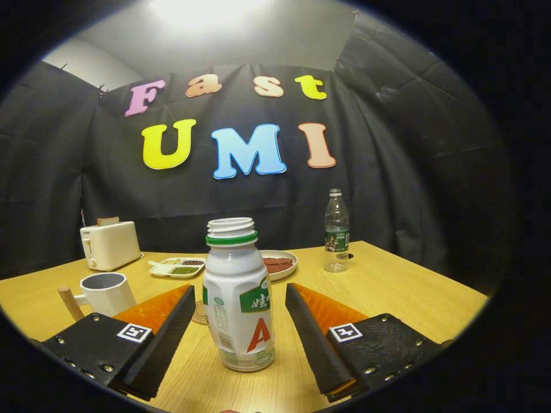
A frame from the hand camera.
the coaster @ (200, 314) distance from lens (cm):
25.5
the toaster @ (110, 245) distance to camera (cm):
41.9
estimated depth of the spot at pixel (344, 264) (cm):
43.3
